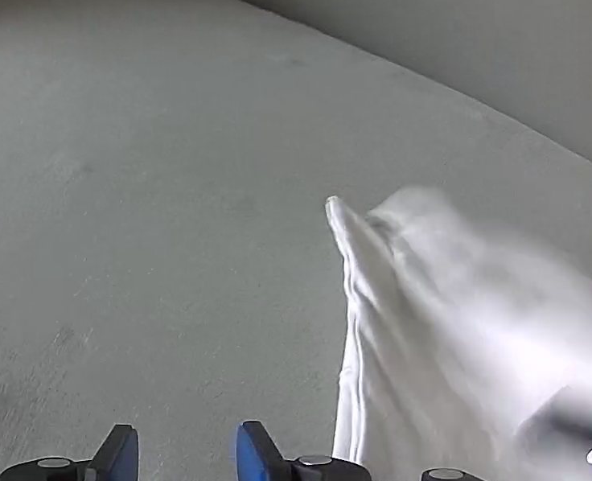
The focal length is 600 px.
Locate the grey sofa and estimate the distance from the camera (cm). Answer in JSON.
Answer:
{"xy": [46, 227], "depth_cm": 27.1}

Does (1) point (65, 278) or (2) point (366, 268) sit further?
(2) point (366, 268)

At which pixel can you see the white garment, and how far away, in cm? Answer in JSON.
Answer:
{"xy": [496, 339], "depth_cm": 33.3}

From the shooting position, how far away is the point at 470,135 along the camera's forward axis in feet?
1.766

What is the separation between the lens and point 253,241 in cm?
32.0

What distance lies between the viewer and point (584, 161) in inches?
24.49

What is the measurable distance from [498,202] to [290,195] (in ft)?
0.660

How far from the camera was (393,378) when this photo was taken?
0.268 meters

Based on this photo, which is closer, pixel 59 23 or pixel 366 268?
pixel 366 268

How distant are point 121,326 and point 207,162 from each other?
143 millimetres

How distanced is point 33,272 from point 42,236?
24 millimetres

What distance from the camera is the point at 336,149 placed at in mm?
428

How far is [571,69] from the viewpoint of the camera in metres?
0.622

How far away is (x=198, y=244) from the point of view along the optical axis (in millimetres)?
302

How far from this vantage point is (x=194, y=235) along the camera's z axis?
0.307m

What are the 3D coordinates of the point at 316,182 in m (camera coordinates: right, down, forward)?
(0.014, -0.037, 0.387)

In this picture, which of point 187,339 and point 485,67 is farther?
point 485,67

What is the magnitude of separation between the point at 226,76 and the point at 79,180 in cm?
18.4

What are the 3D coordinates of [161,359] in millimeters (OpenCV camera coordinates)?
(-56, 49, 241)
